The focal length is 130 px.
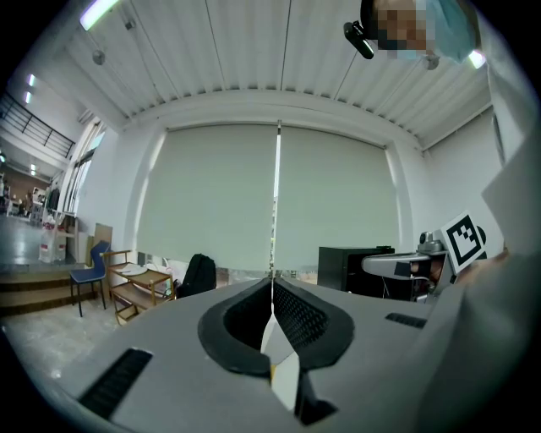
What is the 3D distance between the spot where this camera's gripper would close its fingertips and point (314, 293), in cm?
4.2

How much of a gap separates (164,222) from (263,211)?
1144 millimetres

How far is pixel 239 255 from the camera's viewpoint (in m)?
1.199

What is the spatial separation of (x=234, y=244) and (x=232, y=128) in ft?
4.788

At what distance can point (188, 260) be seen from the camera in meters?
1.154

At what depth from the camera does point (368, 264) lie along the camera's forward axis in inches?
6.28

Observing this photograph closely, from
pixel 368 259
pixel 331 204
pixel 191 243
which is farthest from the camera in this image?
pixel 331 204

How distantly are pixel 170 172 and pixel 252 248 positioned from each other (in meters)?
1.372

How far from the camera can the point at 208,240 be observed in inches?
47.35

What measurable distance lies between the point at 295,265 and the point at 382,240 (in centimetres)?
117.6

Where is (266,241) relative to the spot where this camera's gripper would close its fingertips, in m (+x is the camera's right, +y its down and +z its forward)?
(-0.055, 0.206, 1.125)

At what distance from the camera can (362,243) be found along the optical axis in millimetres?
1268

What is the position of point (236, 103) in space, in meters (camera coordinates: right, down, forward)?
(-0.433, -1.378, 1.246)

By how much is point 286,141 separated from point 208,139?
3.299 ft

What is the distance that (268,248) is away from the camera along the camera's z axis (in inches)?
48.26

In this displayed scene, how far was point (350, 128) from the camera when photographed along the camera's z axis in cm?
138.9

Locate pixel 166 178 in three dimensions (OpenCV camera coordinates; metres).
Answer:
(-1.293, -0.450, 1.288)

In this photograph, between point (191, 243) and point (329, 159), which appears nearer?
point (191, 243)

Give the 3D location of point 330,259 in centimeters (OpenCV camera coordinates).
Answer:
(40.7, 30.3, 80.2)

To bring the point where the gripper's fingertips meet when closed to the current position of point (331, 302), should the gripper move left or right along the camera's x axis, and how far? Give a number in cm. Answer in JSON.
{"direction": "right", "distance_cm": 2.6}

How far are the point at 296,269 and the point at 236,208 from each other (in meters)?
0.857

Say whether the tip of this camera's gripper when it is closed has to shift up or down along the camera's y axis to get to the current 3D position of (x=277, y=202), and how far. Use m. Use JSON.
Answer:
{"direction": "up", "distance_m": 0.182}

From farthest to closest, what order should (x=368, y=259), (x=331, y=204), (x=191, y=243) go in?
(x=331, y=204)
(x=191, y=243)
(x=368, y=259)

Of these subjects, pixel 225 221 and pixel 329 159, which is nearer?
pixel 225 221

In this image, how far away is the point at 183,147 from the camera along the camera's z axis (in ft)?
4.497

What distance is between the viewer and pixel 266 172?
135.3 cm
